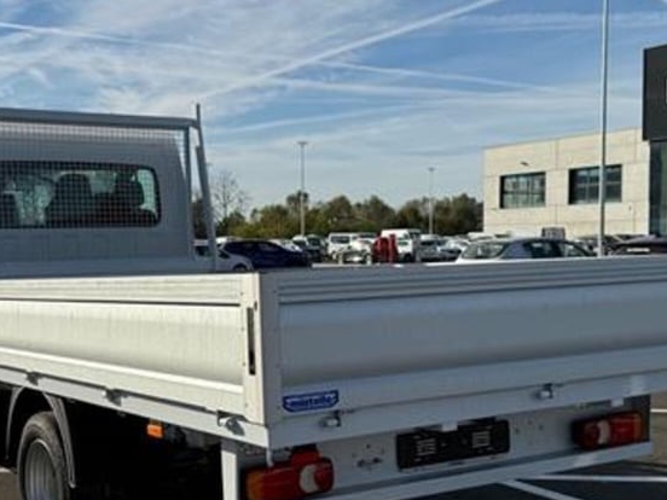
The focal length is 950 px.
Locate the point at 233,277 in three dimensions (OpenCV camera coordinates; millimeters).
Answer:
(-338, 92, 3209)

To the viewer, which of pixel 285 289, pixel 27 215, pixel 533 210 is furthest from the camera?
pixel 533 210

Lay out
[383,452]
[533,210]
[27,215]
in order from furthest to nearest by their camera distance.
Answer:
1. [533,210]
2. [27,215]
3. [383,452]

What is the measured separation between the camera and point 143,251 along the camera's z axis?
24.4 feet

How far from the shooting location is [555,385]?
162 inches

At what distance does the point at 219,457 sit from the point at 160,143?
4.10m

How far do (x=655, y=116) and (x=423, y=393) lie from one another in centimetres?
4397

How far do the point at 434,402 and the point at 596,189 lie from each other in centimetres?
5507

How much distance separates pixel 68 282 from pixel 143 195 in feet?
10.9

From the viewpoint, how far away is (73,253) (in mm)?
7167

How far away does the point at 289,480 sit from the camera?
3558 mm

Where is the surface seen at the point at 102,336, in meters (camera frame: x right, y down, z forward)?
(-0.98, 0.37, 3.97)

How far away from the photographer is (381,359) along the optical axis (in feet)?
11.5

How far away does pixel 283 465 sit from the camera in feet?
11.7

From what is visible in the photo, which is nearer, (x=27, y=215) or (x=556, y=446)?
(x=556, y=446)

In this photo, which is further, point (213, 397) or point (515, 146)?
point (515, 146)

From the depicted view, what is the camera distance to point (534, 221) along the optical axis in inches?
2443

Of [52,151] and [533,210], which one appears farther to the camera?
[533,210]

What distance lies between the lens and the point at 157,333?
3.65m

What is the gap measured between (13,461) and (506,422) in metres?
2.90

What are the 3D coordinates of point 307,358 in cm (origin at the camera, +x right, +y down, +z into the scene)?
(-9, 37, 327)

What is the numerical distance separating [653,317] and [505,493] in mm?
2525

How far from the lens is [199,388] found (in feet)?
11.3
